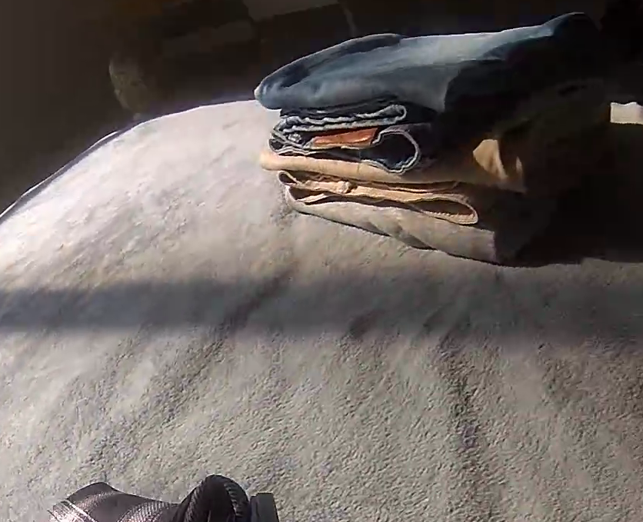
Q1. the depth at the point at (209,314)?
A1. 0.416 m

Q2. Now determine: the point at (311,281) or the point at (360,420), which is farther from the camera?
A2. the point at (311,281)

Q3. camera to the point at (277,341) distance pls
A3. 0.367 m

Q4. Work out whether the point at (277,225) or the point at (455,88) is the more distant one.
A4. the point at (277,225)

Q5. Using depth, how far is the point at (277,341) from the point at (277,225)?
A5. 0.156 m

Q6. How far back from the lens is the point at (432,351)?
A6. 0.320 m

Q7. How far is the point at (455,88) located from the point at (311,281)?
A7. 0.170 m

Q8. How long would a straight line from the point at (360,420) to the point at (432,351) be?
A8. 0.059 m

